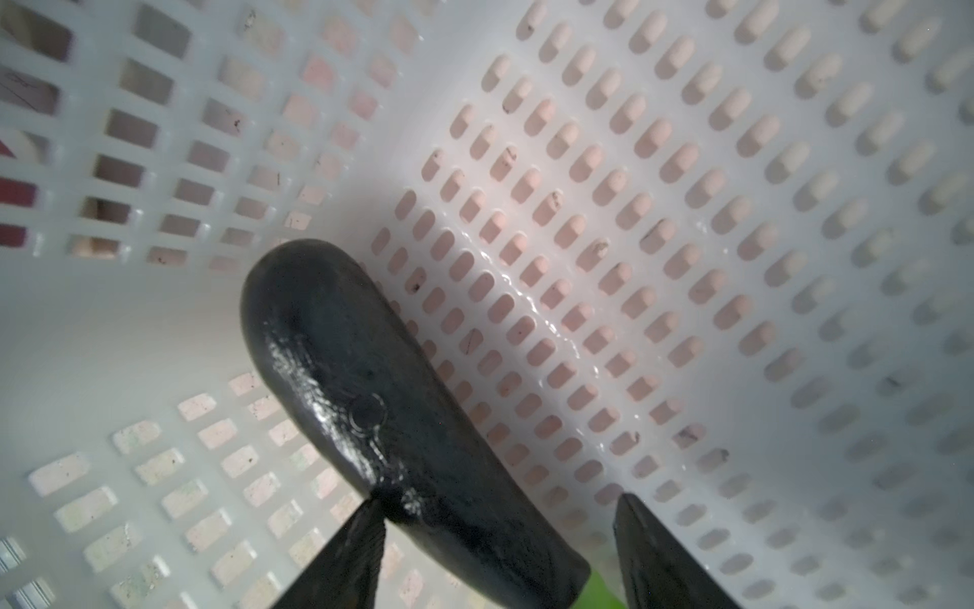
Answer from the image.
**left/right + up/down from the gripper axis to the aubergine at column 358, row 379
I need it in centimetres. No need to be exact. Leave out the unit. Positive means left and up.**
4, 3

